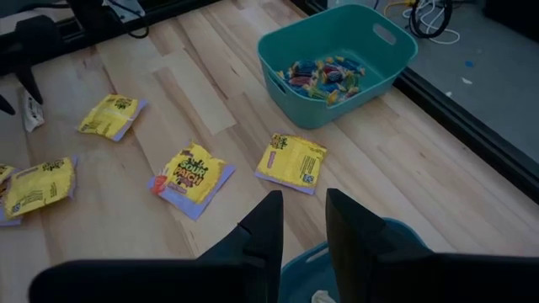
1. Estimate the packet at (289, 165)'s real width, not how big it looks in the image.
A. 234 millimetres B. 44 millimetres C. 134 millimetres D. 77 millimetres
D
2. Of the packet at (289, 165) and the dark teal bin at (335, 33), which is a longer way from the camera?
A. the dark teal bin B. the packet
A
